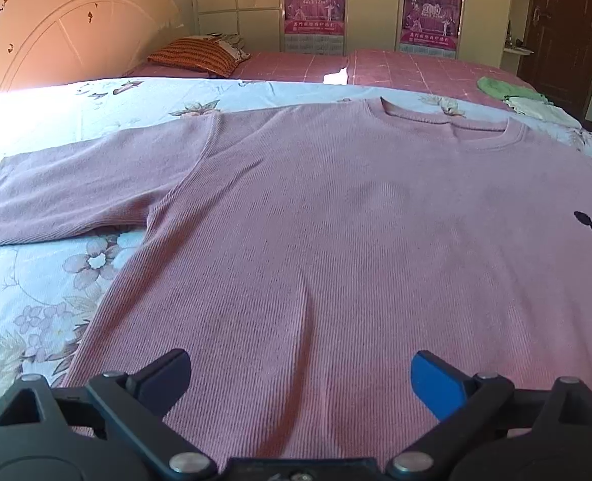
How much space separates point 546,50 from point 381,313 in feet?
10.646

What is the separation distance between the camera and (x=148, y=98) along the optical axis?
0.458 m

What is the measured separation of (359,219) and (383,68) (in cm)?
140.6

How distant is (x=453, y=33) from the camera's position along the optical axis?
2.024 metres

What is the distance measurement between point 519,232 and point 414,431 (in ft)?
0.601

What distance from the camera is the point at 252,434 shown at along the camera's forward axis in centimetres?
14.7

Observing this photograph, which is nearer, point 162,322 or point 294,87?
point 162,322

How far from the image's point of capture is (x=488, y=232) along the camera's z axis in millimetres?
250

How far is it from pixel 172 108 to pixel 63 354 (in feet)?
1.107

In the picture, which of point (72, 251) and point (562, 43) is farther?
point (562, 43)

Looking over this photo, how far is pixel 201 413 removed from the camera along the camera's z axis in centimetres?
15.5

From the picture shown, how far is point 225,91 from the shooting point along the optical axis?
0.462 m

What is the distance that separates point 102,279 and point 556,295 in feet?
0.968

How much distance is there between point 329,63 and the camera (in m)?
1.665

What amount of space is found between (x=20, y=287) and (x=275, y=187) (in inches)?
8.13

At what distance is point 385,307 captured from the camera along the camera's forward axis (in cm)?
19.9

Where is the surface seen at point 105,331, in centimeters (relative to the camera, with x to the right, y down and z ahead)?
(-10.5, 4.9, 18.6)

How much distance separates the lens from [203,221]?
0.258 metres

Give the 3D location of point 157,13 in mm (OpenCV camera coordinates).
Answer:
(-699, -1158, 1574)

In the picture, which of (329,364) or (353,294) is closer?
(329,364)

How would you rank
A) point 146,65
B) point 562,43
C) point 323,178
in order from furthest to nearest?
1. point 562,43
2. point 146,65
3. point 323,178

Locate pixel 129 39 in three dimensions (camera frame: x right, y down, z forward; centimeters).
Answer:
(-73.6, -90.3, 140.0)

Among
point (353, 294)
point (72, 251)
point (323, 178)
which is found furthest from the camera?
point (323, 178)
